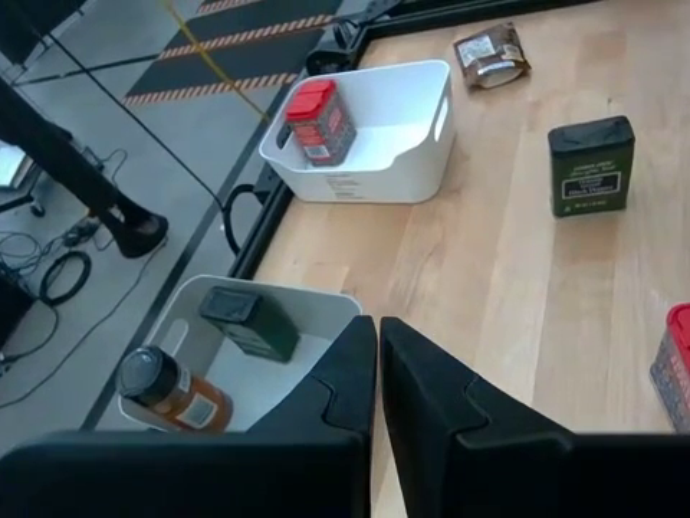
From the camera, how far is point (483, 125), in cm? No need to be exact. Say it as you would aloud. Fifty-three centimetres
I'm wondering how far point (160, 95) is from point (567, 302). I need it in cm. No need to be exact. Say it as you would aloud. Three hundred eight centimetres
Which is the more distant of point (567, 302) and point (33, 154)? Point (33, 154)
